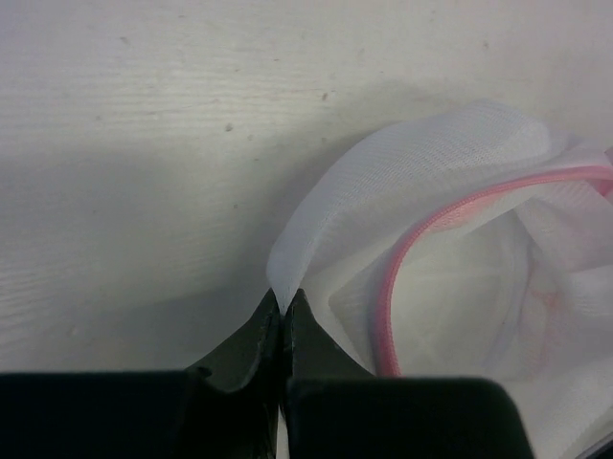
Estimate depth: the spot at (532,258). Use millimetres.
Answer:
about 197 mm
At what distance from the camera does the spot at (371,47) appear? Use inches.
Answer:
about 6.5 in
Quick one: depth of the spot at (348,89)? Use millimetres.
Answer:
about 163 mm
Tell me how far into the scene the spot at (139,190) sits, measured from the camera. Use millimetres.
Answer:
about 133 mm
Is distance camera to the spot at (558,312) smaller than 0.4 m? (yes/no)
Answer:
yes
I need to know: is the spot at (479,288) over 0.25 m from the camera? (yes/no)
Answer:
no
